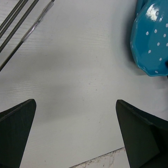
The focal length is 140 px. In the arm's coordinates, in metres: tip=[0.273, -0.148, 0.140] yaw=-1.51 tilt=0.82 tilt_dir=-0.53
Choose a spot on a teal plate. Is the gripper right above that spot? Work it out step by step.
Teal plate: pixel (161, 38)
Where the gripper would land: (44, 82)
Error right in the image ~ 0.269 m
Error up in the image ~ 0.086 m
Image right, in the arm's axes = (cos(yaw), sin(yaw)) = (cos(-1.51), sin(-1.51)) = (0.061, -0.998)
Image up, in the arm's axes = (-sin(yaw), cos(yaw)) = (0.998, 0.061)
Move = error right * image right + error up * image up = 0.269 * (0.061, -0.998) + 0.086 * (0.998, 0.061) = (0.102, -0.263) m
Goal = tip + move = (0.273, -0.148) + (0.102, -0.263) = (0.375, -0.411) m
Distance to move = sqrt(0.102**2 + (-0.263)**2) = 0.282 m
Lined up (within 0.02 m)? 0.282 >= 0.02, so no
